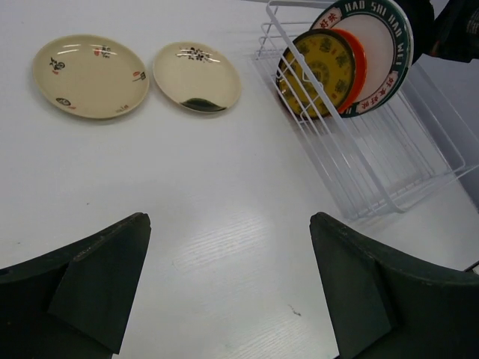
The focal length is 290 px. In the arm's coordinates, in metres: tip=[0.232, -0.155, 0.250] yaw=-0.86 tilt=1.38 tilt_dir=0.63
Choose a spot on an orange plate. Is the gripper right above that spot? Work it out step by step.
Orange plate: pixel (358, 50)
Where the gripper would land: (166, 284)
Error right in the picture ≈ 0.244 m
Error up in the picture ≈ 0.346 m
Picture right, in the arm's axes = (cos(yaw), sin(yaw)) = (cos(-0.86), sin(-0.86)) = (0.652, -0.758)
Picture up, in the arm's axes = (-sin(yaw), cos(yaw)) = (0.758, 0.652)
Move = error right × picture right + error up × picture up = 0.244 × (0.652, -0.758) + 0.346 × (0.758, 0.652) = (0.421, 0.041) m
Target = tip + move = (0.232, -0.155) + (0.421, 0.041) = (0.653, -0.114) m
Length of the move = √(0.421² + 0.041²) = 0.423 m
Lined up (within 0.02 m)? 0.423 ≥ 0.02, so no
